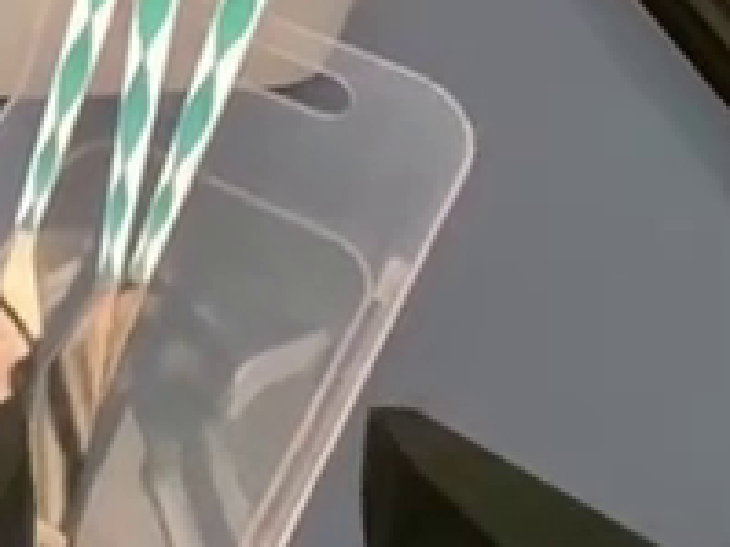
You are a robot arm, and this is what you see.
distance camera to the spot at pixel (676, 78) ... 19.7 inches
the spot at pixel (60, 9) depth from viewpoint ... 14.7 inches
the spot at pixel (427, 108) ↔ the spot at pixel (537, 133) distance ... 4.4 inches
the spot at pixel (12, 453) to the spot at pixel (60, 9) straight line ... 12.1 inches
